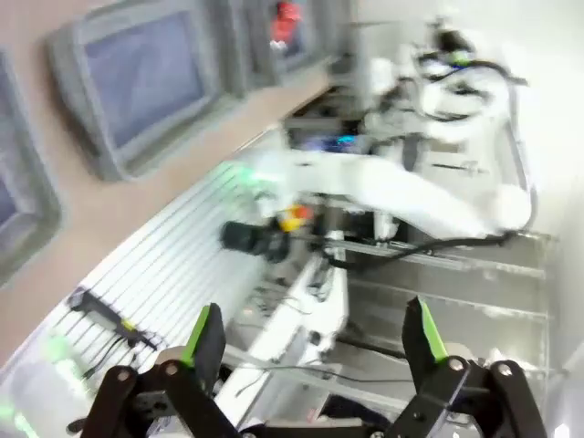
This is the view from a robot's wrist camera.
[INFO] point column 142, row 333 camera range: 25.5 in
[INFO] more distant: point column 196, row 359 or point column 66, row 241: point column 66, row 241
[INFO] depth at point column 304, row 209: 41.7 in
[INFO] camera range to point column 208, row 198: 31.8 in
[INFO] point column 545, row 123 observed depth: 102.6 in
